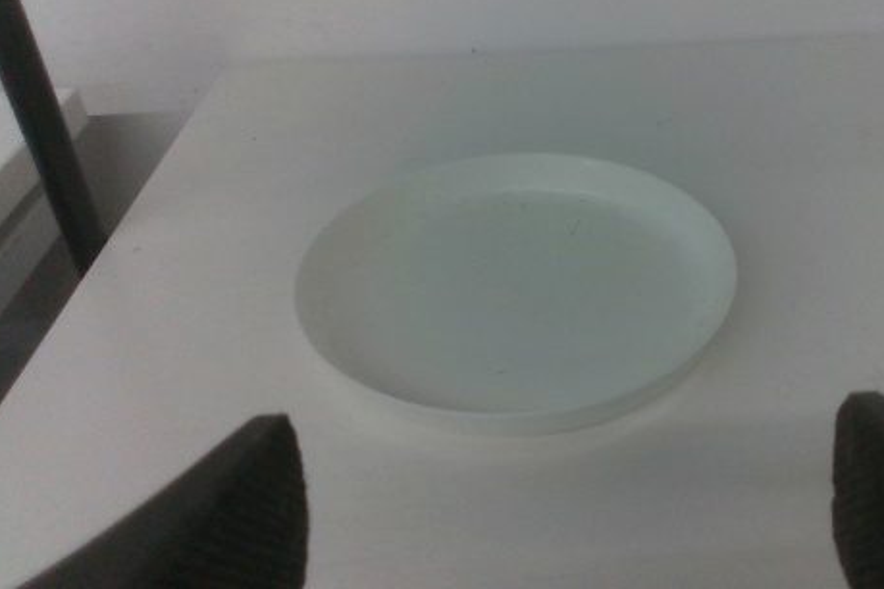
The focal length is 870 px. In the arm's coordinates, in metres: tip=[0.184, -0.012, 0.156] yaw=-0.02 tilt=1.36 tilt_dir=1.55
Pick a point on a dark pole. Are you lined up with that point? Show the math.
Dark pole: at (33, 104)
Going straight down, the gripper lands: below the picture
Error right in the picture ≈ -0.228 m
Error up in the picture ≈ 0.274 m
Picture right, in the arm's axes = (cos(yaw), sin(yaw)) = (cos(-0.02), sin(-0.02)) = (1.000, -0.020)
Picture up, in the arm's axes = (-sin(yaw), cos(yaw)) = (0.020, 1.000)
Move = error right * picture right + error up * picture up = -0.228 * (1.000, -0.020) + 0.274 * (0.020, 1.000) = (-0.223, 0.279) m
Goal = tip + move = (0.184, -0.012) + (-0.223, 0.279) = (-0.039, 0.267) m
Distance to move = sqrt((-0.223)^2 + 0.279^2) = 0.357 m
Lined up (within 0.02 m)? 0.357 >= 0.02, so no
